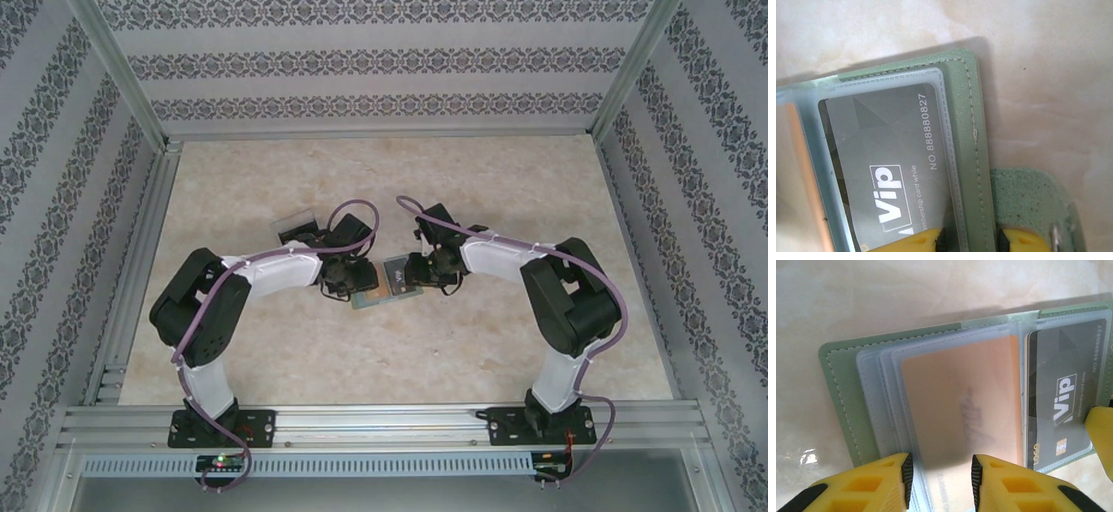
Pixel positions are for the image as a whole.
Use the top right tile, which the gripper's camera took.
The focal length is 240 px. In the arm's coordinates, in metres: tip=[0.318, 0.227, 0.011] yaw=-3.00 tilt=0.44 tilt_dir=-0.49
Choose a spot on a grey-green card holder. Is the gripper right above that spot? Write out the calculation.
Grey-green card holder: pixel (974, 116)
Going straight down, the gripper lands at: (973, 239)
Error right in the image ~ 0.001 m
Error up in the image ~ 0.047 m
Image right, in the arm's axes = (cos(yaw), sin(yaw)) = (cos(-3.00), sin(-3.00)) = (-0.990, -0.141)
Image up, in the arm's axes = (-sin(yaw), cos(yaw)) = (0.141, -0.990)
Move = error right * image right + error up * image up = 0.001 * (-0.990, -0.141) + 0.047 * (0.141, -0.990) = (0.006, -0.047) m
Goal = tip + move = (0.318, 0.227) + (0.006, -0.047) = (0.324, 0.180) m
Distance to move = sqrt(0.006**2 + (-0.047)**2) = 0.047 m
Lined up (within 0.02 m)? 0.047 >= 0.02, so no
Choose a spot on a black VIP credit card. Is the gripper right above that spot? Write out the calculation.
Black VIP credit card: pixel (889, 158)
Going straight down, the gripper lands at: (973, 239)
Error right in the image ~ -0.031 m
Error up in the image ~ 0.032 m
Image right, in the arm's axes = (cos(yaw), sin(yaw)) = (cos(-3.00), sin(-3.00)) = (-0.990, -0.141)
Image up, in the arm's axes = (-sin(yaw), cos(yaw)) = (0.141, -0.990)
Move = error right * image right + error up * image up = -0.031 * (-0.990, -0.141) + 0.032 * (0.141, -0.990) = (0.035, -0.027) m
Goal = tip + move = (0.318, 0.227) + (0.035, -0.027) = (0.353, 0.200) m
Distance to move = sqrt(0.035**2 + (-0.027)**2) = 0.044 m
Lined up (within 0.02 m)? 0.044 >= 0.02, so no
